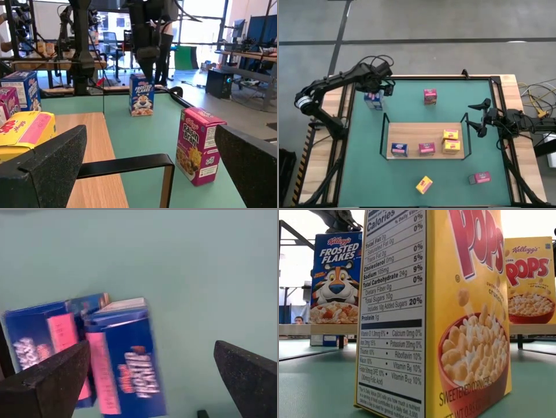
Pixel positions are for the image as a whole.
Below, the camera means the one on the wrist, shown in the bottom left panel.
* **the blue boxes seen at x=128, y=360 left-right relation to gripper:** left
